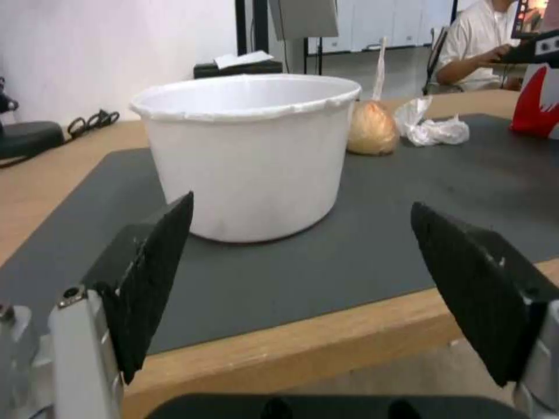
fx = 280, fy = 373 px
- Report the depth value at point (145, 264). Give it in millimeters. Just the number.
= 89
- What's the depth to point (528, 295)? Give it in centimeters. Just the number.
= 7.2
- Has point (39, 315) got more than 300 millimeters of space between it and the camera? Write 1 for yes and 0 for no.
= 0
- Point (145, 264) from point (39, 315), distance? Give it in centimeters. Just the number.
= 16.1
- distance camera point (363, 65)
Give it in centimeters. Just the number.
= 306.9
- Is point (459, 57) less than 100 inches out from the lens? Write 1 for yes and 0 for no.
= 1
